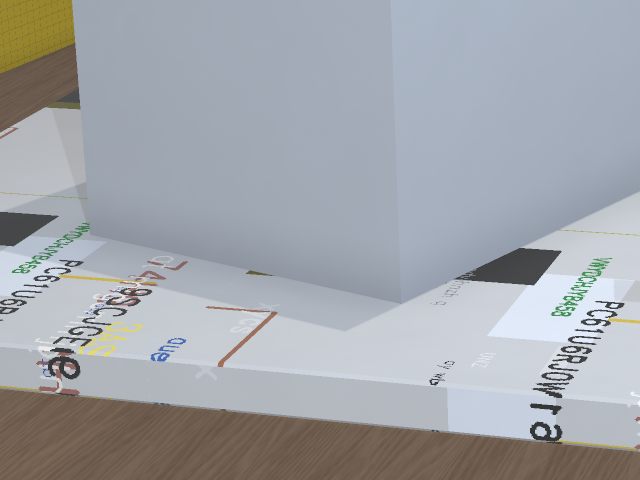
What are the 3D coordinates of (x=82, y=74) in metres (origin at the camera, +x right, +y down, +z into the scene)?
(-0.155, -0.108, 1.519)

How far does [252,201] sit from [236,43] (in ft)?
0.329

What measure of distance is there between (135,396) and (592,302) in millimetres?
277

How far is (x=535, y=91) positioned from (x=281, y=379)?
0.946 feet

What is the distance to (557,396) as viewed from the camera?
125.0cm

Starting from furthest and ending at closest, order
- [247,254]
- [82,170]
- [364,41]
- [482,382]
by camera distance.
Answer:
[82,170], [247,254], [364,41], [482,382]

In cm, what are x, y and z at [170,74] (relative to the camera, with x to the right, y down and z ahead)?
(-9.4, -10.4, 146.9)

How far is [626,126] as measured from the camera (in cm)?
156.8

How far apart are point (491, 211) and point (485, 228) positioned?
1.2 centimetres

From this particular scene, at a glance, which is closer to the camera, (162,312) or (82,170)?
(162,312)

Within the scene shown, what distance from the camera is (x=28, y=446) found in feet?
9.301

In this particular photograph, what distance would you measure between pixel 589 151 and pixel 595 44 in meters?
0.071

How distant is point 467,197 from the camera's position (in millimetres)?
1434

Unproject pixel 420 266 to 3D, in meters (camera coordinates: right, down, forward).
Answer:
(0.061, 0.016, 1.407)

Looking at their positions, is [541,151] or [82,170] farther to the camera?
[82,170]

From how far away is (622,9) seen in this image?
154.0 cm

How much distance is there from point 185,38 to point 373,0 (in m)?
0.155

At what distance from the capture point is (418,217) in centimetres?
139.7

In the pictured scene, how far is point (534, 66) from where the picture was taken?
4.819 ft

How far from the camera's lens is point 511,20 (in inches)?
56.71

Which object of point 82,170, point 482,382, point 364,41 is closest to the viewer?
point 482,382

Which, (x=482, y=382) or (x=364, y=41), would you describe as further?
(x=364, y=41)

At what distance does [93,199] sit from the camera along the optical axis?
1545mm
